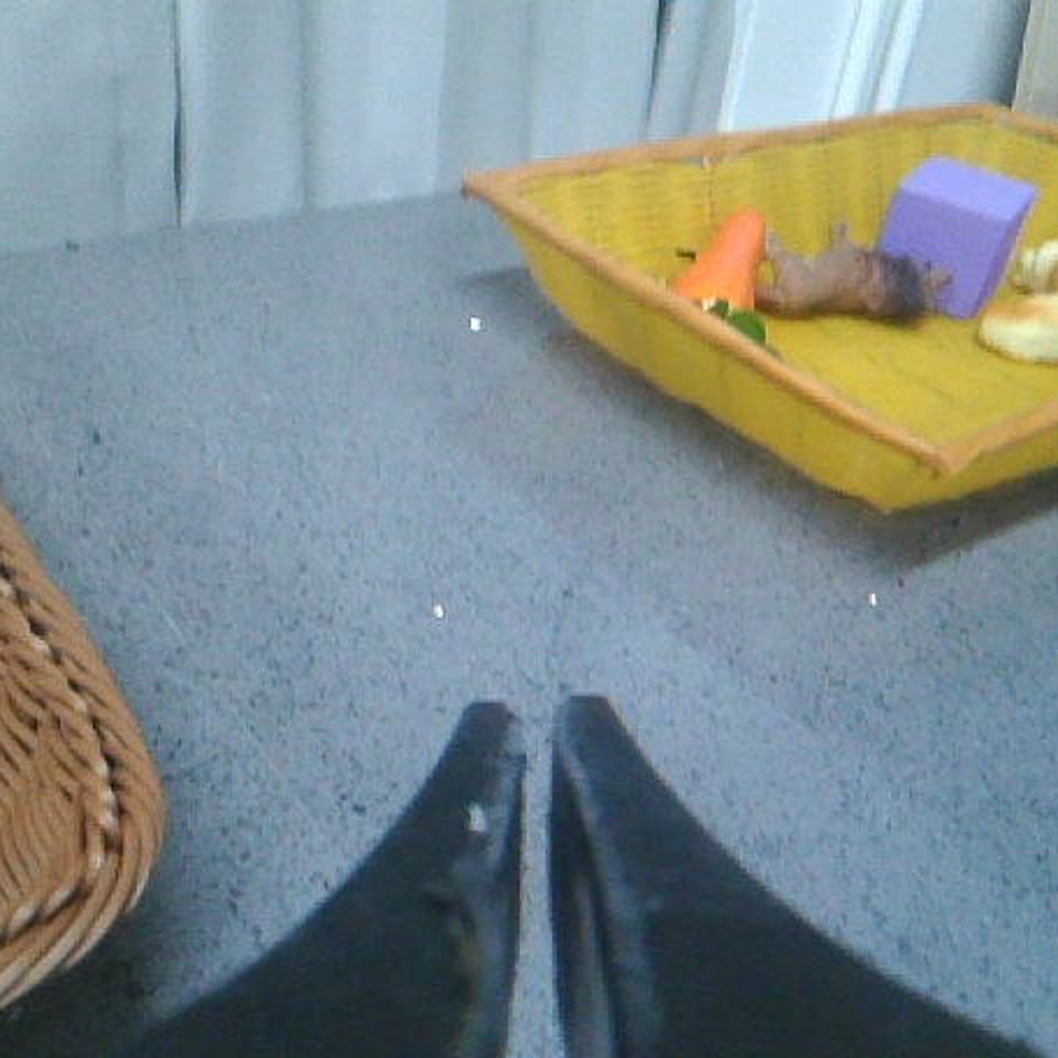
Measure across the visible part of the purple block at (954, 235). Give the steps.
Real size ~ 6.5 cm
Opposite edges: (891, 208), (1008, 258)
Size in the image = sqrt((1008 - 891)**2 + (258 - 208)**2) = 127 px
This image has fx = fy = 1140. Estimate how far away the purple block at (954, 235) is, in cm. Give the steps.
Distance from the camera = focal length * real size / size in the image = 1140 * 6.5 / 127 = 58.3 cm
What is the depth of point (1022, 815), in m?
0.336
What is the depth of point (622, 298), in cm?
47.2
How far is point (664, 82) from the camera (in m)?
0.787
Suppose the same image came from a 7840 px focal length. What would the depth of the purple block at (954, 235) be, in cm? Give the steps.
Distance from the camera = focal length * real size / size in the image = 7840 * 6.5 / 127 = 401.3 cm
